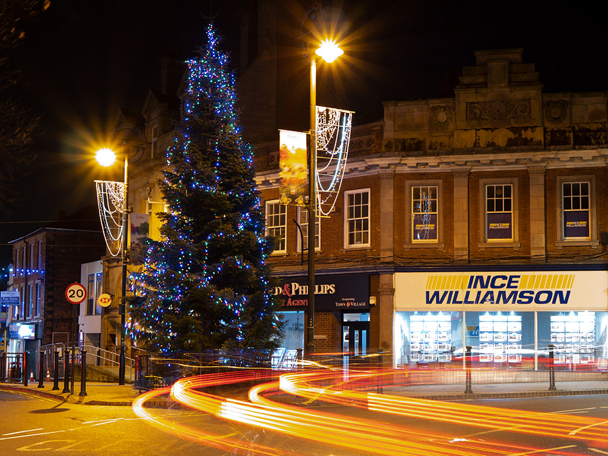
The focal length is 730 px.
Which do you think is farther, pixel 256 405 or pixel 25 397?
pixel 25 397

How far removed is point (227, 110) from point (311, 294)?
682 centimetres

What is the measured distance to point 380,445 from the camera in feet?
32.4

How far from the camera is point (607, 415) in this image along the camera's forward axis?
544 inches

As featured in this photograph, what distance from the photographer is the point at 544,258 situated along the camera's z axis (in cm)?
2553

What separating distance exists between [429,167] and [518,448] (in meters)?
17.7

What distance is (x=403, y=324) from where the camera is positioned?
2673 centimetres

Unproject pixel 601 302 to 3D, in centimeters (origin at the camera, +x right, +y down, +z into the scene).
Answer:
(1028, 259, 2504)

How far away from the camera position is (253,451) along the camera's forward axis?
32.0 ft

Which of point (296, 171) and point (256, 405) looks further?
point (296, 171)

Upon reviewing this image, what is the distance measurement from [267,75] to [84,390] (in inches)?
819

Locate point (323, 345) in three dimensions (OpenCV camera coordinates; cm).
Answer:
(76, 458, 2836)

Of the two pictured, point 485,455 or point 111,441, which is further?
point 111,441

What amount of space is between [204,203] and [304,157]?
12.2 ft

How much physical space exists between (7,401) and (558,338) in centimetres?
1796

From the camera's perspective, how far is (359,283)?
27.2m

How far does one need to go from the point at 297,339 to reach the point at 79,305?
23.8 meters

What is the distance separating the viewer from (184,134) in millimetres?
21626

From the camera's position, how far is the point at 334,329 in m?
28.2

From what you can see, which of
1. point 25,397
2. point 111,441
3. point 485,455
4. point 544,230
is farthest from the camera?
point 544,230

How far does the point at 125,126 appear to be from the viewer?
41.5m

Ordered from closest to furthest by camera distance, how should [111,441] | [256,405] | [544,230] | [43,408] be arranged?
[111,441]
[256,405]
[43,408]
[544,230]

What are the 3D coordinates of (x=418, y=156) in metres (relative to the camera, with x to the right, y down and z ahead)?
(4.20, -2.63, 26.53)
